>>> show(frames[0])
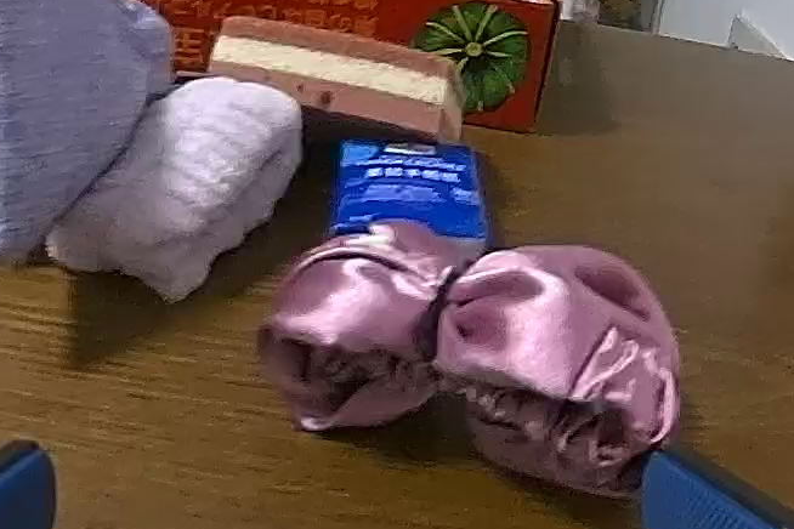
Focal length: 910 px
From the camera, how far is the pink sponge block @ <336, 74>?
351 mm.

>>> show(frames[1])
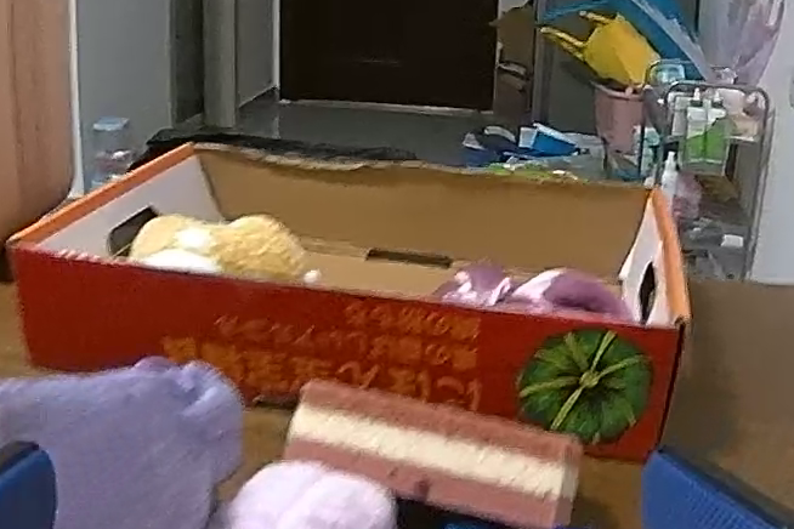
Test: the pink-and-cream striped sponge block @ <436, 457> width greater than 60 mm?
No.

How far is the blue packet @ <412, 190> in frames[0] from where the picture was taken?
322 mm.

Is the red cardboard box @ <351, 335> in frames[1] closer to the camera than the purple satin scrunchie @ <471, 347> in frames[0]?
No.

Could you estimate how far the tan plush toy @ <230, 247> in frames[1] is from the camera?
498 mm.

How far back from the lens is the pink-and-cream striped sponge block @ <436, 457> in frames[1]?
297 mm.

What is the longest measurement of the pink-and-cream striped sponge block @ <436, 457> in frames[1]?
102 mm.

